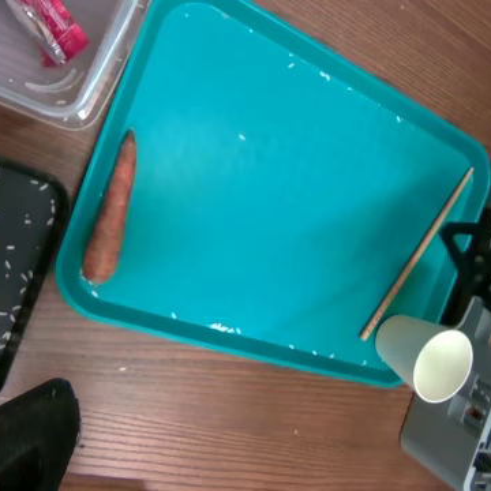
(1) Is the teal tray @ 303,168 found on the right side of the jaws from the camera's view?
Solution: yes
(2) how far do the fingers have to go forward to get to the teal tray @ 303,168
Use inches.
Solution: about 14.1 in
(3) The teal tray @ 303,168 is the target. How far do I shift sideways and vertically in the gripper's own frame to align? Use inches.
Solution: 0.5 in right, 2.0 in down
